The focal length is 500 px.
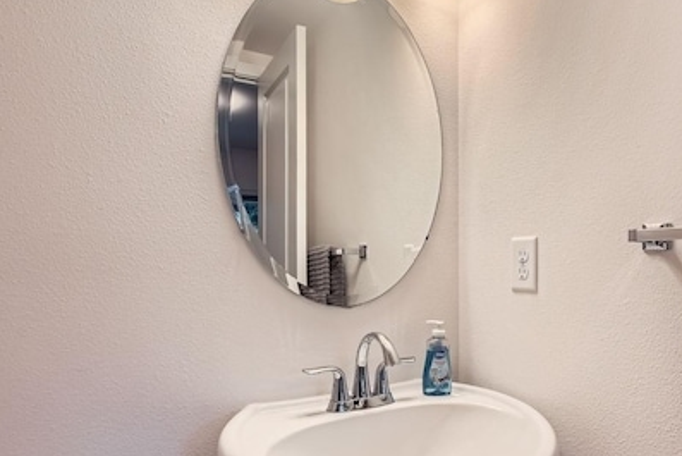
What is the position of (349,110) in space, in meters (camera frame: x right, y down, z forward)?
(0.03, -0.28, 1.23)

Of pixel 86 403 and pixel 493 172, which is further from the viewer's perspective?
pixel 493 172

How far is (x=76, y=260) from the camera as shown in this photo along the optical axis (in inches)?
37.8

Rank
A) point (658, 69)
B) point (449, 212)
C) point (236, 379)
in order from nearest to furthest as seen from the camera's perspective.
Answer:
point (658, 69)
point (236, 379)
point (449, 212)

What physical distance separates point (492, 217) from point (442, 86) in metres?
0.38

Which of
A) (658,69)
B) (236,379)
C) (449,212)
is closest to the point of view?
(658,69)

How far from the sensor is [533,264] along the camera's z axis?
41.4 inches

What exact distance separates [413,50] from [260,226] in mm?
597

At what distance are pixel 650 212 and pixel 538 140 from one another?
1.02ft

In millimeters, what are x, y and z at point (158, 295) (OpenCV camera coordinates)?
(-346, 132, 1008)

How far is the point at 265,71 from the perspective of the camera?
3.77 feet

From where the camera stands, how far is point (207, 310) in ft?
3.42

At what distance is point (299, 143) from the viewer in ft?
3.85

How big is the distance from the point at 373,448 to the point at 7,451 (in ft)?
2.12

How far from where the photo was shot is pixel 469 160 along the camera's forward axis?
1.28 meters

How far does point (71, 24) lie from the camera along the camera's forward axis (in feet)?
3.26

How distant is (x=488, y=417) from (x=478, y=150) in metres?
0.64

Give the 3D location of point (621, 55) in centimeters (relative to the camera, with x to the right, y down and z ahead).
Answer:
(52, -32, 91)

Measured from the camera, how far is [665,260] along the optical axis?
80cm

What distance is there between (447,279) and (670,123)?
634mm

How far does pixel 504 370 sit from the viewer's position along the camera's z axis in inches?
44.4

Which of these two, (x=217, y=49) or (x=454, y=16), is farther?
(x=454, y=16)
